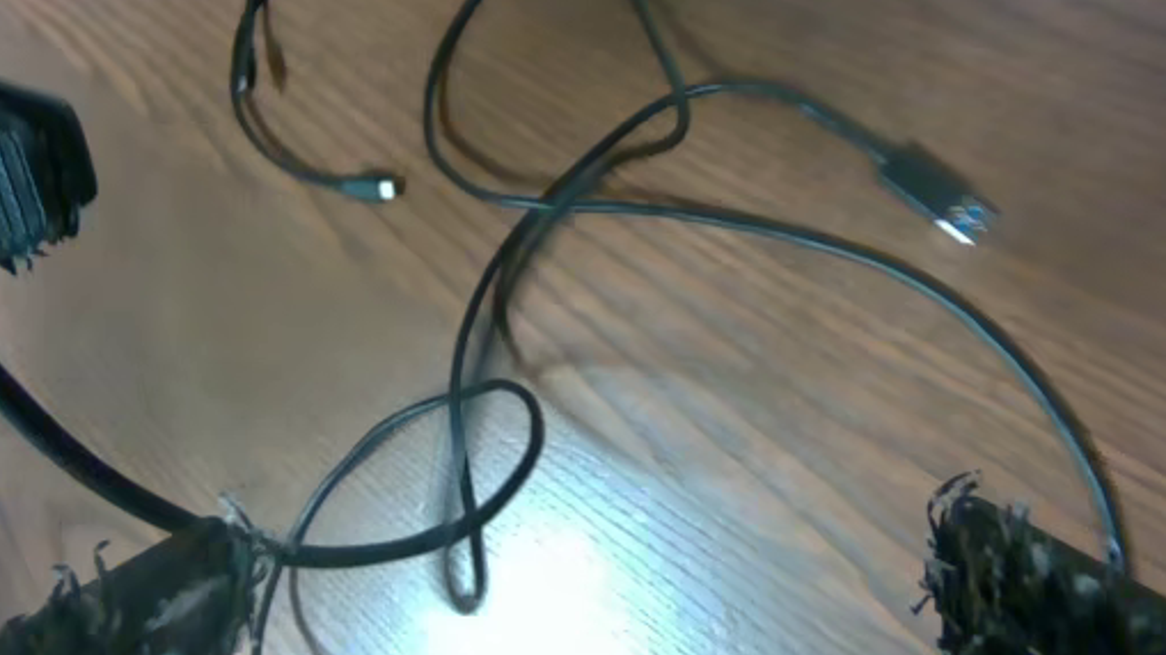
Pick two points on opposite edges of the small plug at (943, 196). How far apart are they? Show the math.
Real span: about 4.1 cm
Opposite edges: (888, 155), (985, 228)
Span in the image = sqrt((985 - 888)^2 + (228 - 155)^2) = 121 px
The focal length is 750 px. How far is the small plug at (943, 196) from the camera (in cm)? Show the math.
Depth = focal length * real span / span in the image = 750 * 4.1 / 121 = 25.4 cm
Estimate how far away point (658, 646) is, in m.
0.277
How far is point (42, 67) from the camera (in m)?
0.451
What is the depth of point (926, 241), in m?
0.256
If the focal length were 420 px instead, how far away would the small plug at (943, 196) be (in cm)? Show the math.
Depth = focal length * real span / span in the image = 420 * 4.1 / 121 = 14.2 cm
